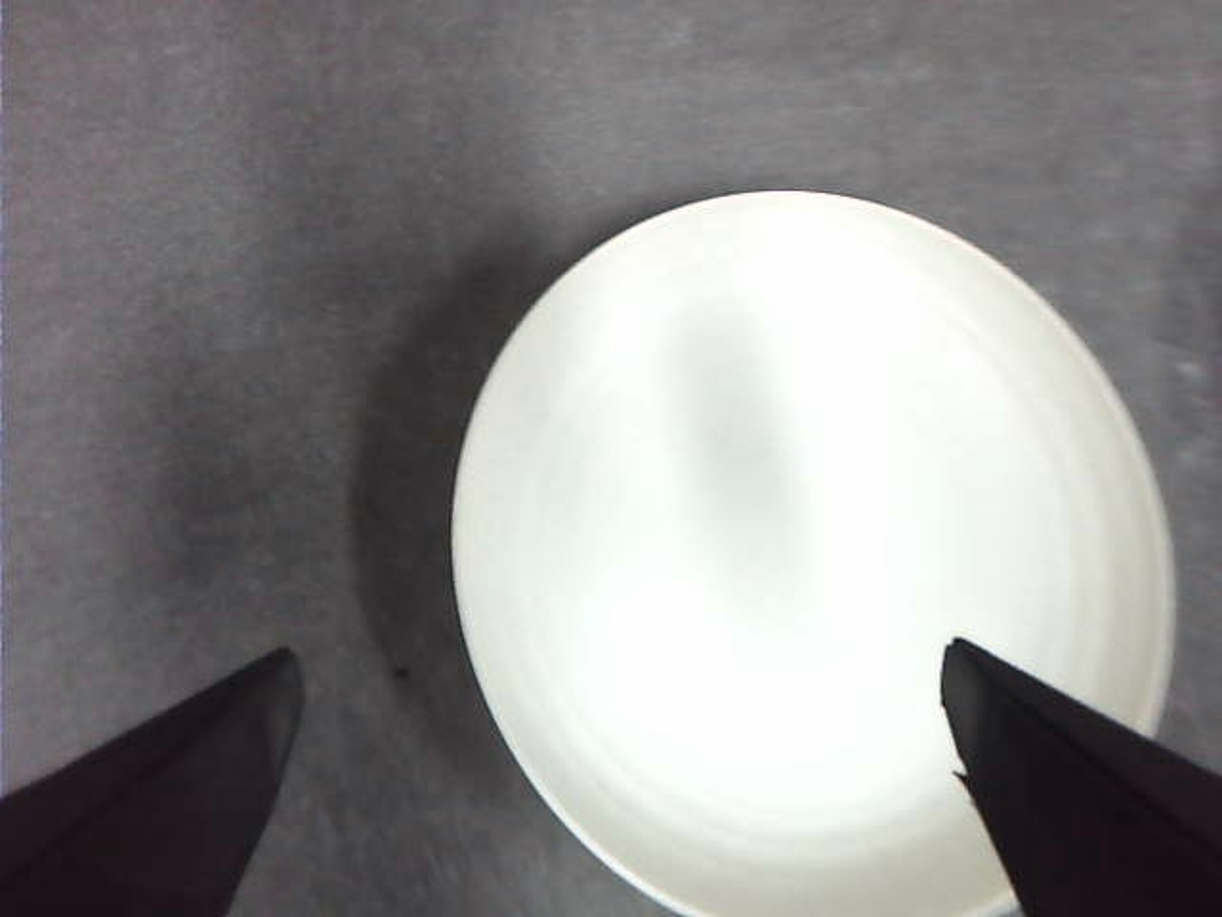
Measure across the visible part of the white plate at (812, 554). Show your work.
Real size ≈ 20.6 cm
Edges: (453, 554), (1171, 554)
Apparent size = 1171 − 453 = 718 px
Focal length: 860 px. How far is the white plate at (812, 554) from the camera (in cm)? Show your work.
Depth = focal length × real size / apparent size = 860 × 20.6 / 718 = 24.7 cm
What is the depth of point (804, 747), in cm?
24.7
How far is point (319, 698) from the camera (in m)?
0.229
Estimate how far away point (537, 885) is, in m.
0.229
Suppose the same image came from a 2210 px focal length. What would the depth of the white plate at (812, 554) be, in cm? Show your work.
Depth = focal length × real size / apparent size = 2210 × 20.6 / 718 = 63.4 cm
